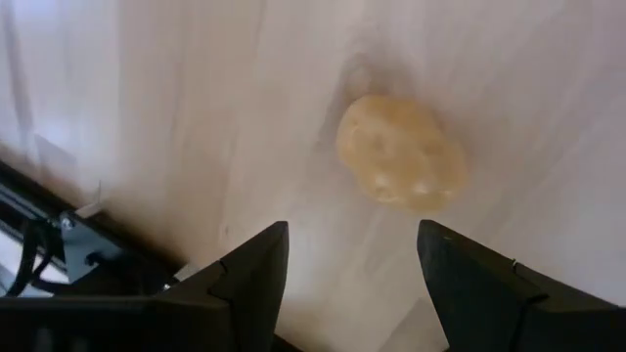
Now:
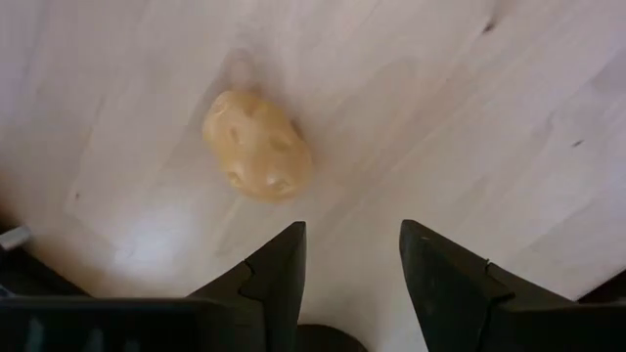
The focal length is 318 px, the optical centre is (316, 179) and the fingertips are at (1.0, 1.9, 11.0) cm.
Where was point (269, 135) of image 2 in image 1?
[414, 140]
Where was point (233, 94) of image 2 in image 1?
[365, 103]
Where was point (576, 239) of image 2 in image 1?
out of view
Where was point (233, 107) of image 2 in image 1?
[369, 117]
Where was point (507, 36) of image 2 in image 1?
out of view
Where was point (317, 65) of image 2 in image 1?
[449, 45]
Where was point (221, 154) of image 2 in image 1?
[362, 169]
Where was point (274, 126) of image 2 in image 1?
[418, 128]
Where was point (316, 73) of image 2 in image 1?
[450, 56]
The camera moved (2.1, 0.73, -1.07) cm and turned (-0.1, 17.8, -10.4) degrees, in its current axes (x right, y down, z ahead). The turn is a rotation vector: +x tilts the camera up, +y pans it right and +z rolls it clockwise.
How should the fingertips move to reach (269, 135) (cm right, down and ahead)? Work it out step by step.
In image 1: (414, 140)
Lens distortion: small
Corrected for the turn = (414, 140) rotated by (0.1, -17.8, 10.4) degrees = (318, 150)
Shift in x = 318 - 269 = 49 px
Pixels from centre = 318 - 316 = 2 px
Depth = (focal length · move right - pixels from centre · move ahead) / shift = (318 · 2.1 - 2 · (-1.07)) / 49 = (667.8 - (-2.14)) / 49 = 669.94 / 49 = 13.7 cm
Right of the camera = (x - centre x) · depth / focal length = (269 - 316) · 13.7 / 318 = -2.0 cm
Down from the camera = (y - centre y) · depth / focal length = (135 - 179) · 13.7 / 318 = -1.9 cm
Offset = (right, down, depth) - fingertips = (-2.0, -1.9, 13.7) - (1.0, 1.9, 11.0) = (-3.0, -3.8, 2.7) cm
Would the fingertips close on that exact spot? no
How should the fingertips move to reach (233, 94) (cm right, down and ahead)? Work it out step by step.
In image 1: (365, 103)
Lens distortion: small
Corrected for the turn = (365, 103) rotated by (0.1, -17.8, 10.4) degrees = (279, 104)
Shift in x = 279 - 233 = 46 px
Pixels from centre = 279 - 316 = -37 px
Depth = (focal length · move right - pixels from centre · move ahead) / shift = (318 · 2.1 - (-37) · (-1.07)) / 46 = (667.8 - 39.59) / 46 = 628.21 / 46 = 13.7 cm
Right of the camera = (x - centre x) · depth / focal length = (233 - 316) · 13.7 / 318 = -3.6 cm
Down from the camera = (y - centre y) · depth / focal length = (94 - 179) · 13.7 / 318 = -3.7 cm
Offset = (right, down, depth) - fingertips = (-3.6, -3.7, 13.7) - (1.0, 1.9, 11.0) = (-4.6, -5.6, 2.7) cm
Would the fingertips close on that exact spot? no
